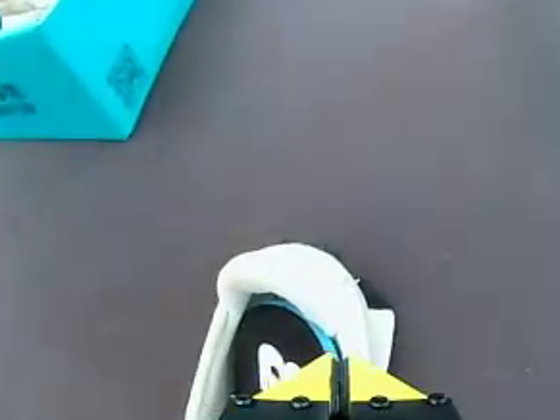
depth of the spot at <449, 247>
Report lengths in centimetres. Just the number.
24.5
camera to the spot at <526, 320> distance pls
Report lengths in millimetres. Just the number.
216
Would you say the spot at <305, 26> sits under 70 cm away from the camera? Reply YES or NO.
YES
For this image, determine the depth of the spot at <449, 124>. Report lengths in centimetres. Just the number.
27.8
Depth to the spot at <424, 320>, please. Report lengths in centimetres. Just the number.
23.2
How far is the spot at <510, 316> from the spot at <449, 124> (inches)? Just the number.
5.8
